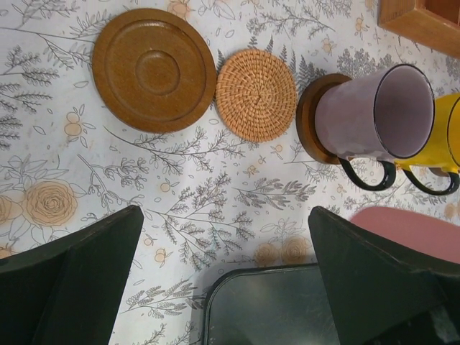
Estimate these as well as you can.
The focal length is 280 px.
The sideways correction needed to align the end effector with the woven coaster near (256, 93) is 30 mm to the right.
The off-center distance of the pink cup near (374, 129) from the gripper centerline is 131 mm to the right.
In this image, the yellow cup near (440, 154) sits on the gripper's right.
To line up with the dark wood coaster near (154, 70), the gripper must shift left.
